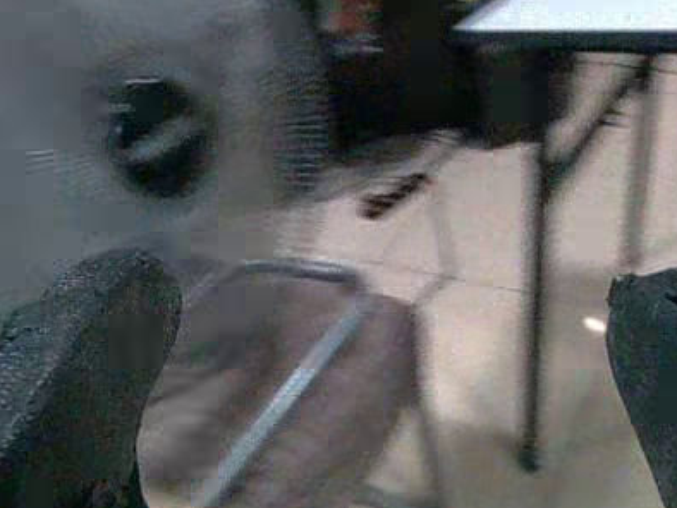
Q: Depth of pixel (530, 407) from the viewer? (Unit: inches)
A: 38 in.
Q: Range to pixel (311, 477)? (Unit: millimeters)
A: 644 mm.
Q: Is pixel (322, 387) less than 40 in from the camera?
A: Yes.
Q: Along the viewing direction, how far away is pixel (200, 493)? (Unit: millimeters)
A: 591 mm.
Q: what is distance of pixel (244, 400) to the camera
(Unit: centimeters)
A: 69 cm.
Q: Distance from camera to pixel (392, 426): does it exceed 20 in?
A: Yes.
